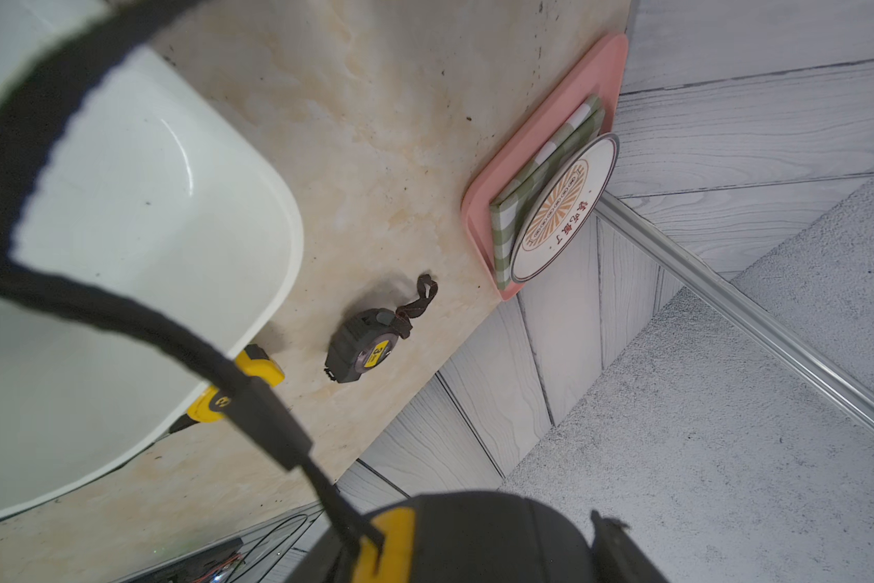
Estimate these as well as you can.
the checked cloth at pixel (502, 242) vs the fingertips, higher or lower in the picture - higher
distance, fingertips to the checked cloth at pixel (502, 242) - 328 mm
